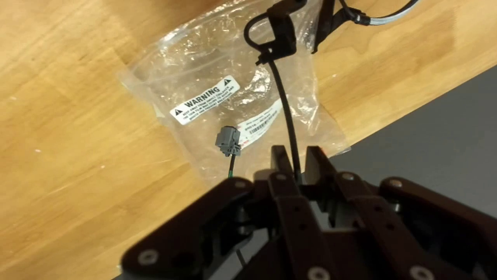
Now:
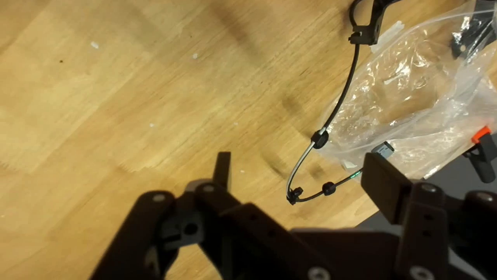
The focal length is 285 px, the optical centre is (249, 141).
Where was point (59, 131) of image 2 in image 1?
out of view
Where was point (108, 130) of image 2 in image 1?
out of view
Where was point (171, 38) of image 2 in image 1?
out of view
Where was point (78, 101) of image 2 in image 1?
out of view
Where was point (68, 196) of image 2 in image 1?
out of view
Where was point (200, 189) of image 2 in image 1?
on the gripper
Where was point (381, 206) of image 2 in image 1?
on the gripper
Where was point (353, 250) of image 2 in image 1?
on the gripper
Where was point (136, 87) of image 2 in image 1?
out of view
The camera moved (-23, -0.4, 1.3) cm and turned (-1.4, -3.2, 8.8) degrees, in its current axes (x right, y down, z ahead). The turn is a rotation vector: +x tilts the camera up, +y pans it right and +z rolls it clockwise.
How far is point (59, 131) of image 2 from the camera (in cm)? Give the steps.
In image 1: out of view, so can't triangulate
Depth by eye ≈ 26.3 cm
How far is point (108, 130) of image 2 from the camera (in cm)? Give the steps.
In image 1: out of view, so can't triangulate
Depth by eye ≈ 27.6 cm
